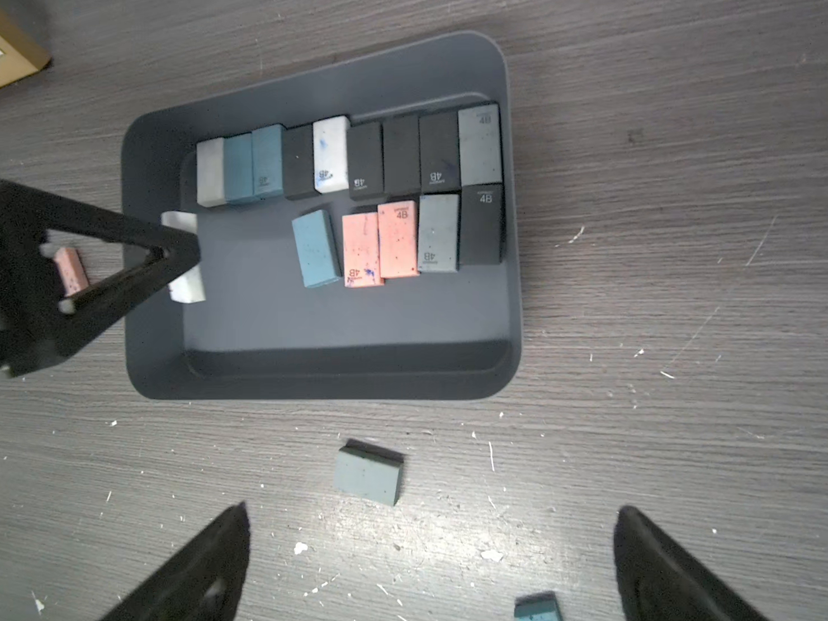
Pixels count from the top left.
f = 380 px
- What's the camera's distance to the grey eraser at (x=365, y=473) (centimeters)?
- I'd say 24.9 cm.
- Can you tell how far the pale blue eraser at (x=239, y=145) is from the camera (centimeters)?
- Approximately 27.5 cm.
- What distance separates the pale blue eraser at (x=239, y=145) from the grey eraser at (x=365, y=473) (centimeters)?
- Looks like 23.6 cm.
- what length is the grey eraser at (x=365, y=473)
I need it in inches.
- I'd put the grey eraser at (x=365, y=473) at 1.7 in.
